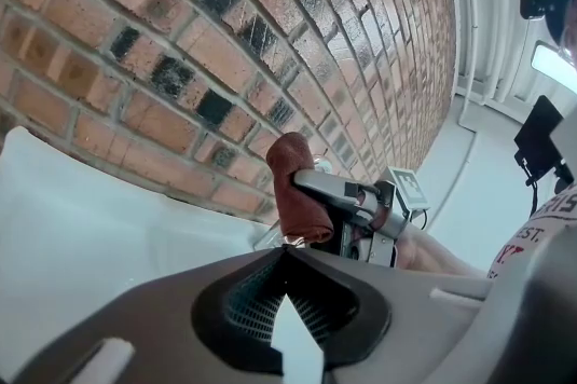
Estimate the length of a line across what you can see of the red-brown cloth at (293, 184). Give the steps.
Real size ≈ 13.6 cm
Opposite edges: (280, 137), (311, 242)
Apparent size = √((311 - 280)² + (242 - 137)²) = 109 px
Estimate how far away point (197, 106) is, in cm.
20.3
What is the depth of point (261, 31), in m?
0.189
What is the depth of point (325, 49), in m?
0.251
